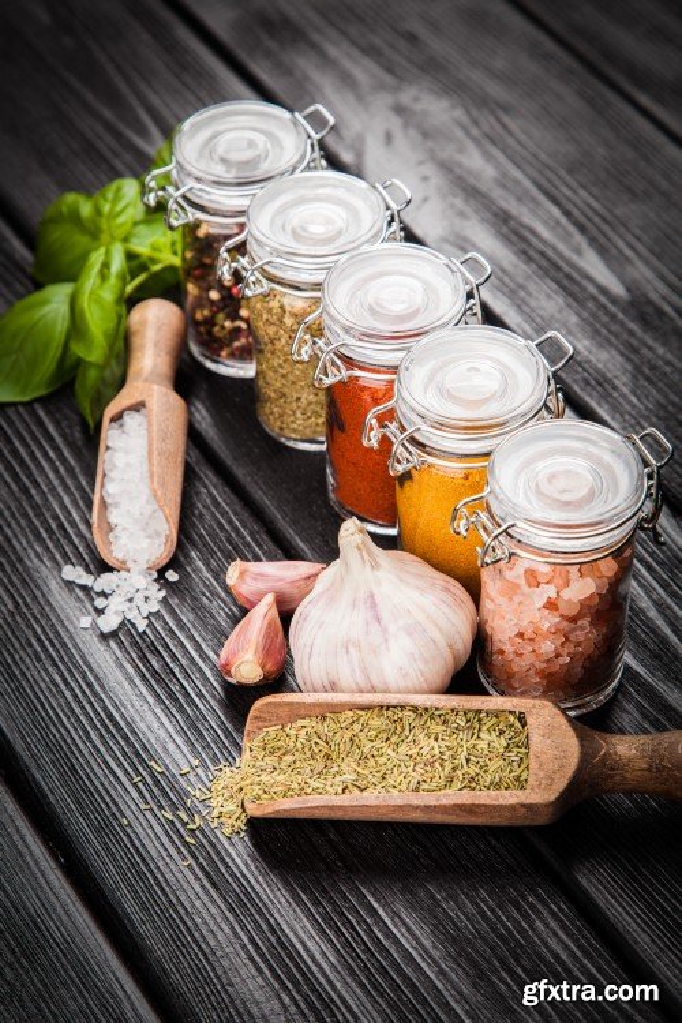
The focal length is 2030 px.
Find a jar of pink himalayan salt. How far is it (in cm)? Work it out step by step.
Position in the image: (562, 557)
Edges: (540, 696), (584, 423)
Size in pixels = √((584 - 540)² + (696 - 423)²) = 277 px
Physical size ≈ 8.6 cm
Distance = focal length × physical size / size in pixels = 2030 × 8.6 / 277 = 63.0 cm
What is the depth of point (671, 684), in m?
0.682
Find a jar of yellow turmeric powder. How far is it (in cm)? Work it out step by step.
Position in the image: (460, 430)
Edges: (411, 553), (501, 329)
Size in pixels = √((501 - 411)² + (553 - 329)²) = 241 px
Physical size ≈ 7.8 cm
Distance = focal length × physical size / size in pixels = 2030 × 7.8 / 241 = 65.7 cm
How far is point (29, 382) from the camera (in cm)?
78.9
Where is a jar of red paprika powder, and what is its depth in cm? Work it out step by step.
Position in the image: (374, 355)
Edges: (336, 508), (409, 246)
Size in pixels = √((409 - 336)² + (508 - 246)²) = 272 px
Physical size ≈ 9.2 cm
Distance = focal length × physical size / size in pixels = 2030 × 9.2 / 272 = 68.7 cm
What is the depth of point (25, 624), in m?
0.715
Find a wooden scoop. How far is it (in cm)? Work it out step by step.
Position in the image: (161, 416)
Edges: (126, 566), (158, 299)
Size in pixels = √((158 - 126)² + (566 - 299)²) = 269 px
Physical size ≈ 10.0 cm
Distance = focal length × physical size / size in pixels = 2030 × 10.0 / 269 = 75.5 cm
